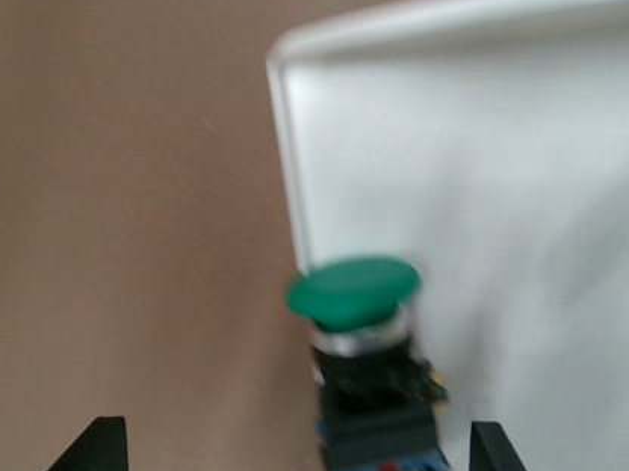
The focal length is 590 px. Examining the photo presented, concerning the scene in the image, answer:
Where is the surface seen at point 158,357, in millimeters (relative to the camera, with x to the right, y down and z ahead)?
(-79, 62, 303)

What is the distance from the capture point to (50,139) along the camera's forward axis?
28.1 cm

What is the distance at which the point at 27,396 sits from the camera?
0.326 m

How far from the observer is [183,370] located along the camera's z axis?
0.302m

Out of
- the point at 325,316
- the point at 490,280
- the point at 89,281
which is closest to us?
the point at 325,316

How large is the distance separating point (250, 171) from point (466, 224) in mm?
99

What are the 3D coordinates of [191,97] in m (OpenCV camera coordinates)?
(-0.055, -0.062, 0.262)

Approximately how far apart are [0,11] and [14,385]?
7.63 inches

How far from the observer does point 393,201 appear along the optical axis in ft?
0.784

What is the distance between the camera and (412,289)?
8.07 inches

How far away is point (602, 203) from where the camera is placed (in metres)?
0.223

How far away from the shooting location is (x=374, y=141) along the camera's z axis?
0.235 m

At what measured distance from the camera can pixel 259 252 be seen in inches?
10.85

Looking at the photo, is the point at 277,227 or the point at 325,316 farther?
the point at 277,227

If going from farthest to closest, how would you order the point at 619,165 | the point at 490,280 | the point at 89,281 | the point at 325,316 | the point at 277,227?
the point at 89,281 > the point at 277,227 > the point at 490,280 > the point at 619,165 > the point at 325,316

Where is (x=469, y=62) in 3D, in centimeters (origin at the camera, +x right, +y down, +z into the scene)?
(6.0, -6.7, 22.1)

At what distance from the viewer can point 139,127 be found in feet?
0.888

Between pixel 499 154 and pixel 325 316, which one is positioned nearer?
pixel 325 316

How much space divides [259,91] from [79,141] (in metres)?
0.091

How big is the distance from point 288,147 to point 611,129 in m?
0.128

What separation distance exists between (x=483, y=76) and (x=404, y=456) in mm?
142

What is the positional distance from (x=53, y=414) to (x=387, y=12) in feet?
0.890

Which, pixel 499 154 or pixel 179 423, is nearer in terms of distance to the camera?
pixel 499 154
